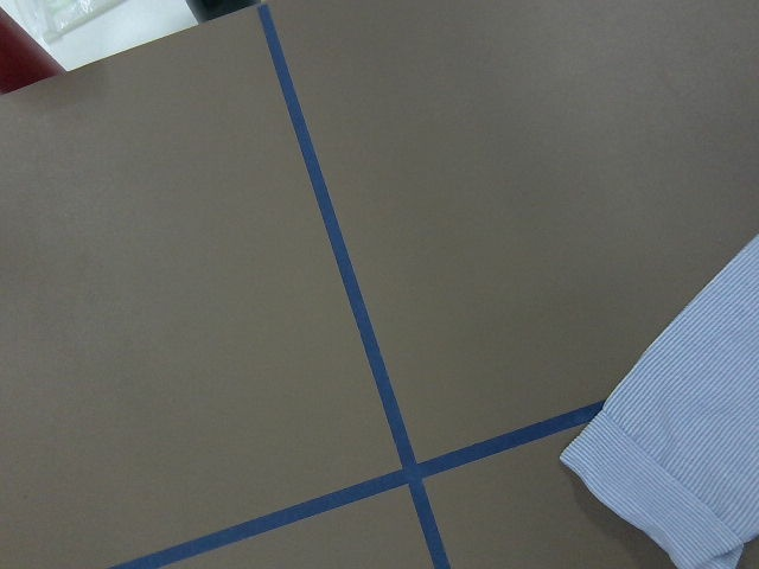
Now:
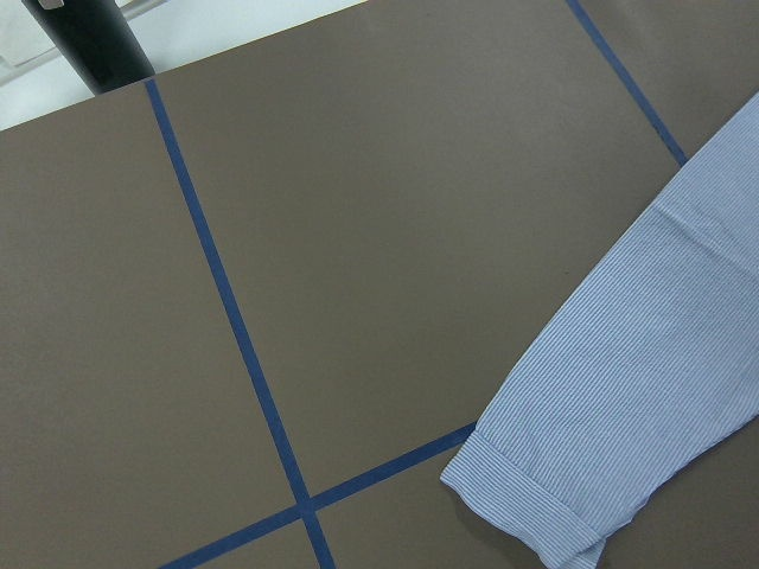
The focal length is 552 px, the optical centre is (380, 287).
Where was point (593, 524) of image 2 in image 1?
[735, 527]
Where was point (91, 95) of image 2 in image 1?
[196, 23]
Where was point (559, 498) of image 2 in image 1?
[695, 494]
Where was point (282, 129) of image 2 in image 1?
[403, 64]
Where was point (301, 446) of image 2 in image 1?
[410, 408]
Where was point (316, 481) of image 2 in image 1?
[424, 447]
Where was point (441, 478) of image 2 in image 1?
[561, 458]
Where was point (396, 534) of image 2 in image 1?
[508, 511]
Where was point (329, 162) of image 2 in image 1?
[453, 104]
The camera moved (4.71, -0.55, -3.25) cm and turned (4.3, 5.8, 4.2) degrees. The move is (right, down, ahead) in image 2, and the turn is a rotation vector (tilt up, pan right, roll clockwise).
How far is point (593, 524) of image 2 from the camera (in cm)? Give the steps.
In image 1: (735, 527)
Lens distortion: small
Without the rotation = (735, 527) rotated by (-4.3, -5.8, -4.2) degrees = (688, 537)
Disparity in x = 688 - 593 = 95 px
Pixels from centre = 688 - 380 = 308 px
Depth = (focal length * move right - pixels from centre * move ahead) / disparity = (552 * 4.71 - 308 * (-3.25)) / 95 = (2599.92 - (-1001)) / 95 = 3600.92 / 95 = 37.9 cm
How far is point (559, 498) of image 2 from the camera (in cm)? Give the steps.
In image 1: (695, 494)
Lens distortion: small
Without the rotation = (695, 494) rotated by (-4.3, -5.8, -4.2) degrees = (648, 509)
Disparity in x = 648 - 559 = 89 px
Pixels from centre = 648 - 380 = 268 px
Depth = (focal length * move right - pixels from centre * move ahead) / disparity = (552 * 4.71 - 268 * (-3.25)) / 89 = (2599.92 - (-871)) / 89 = 3470.92 / 89 = 39.0 cm
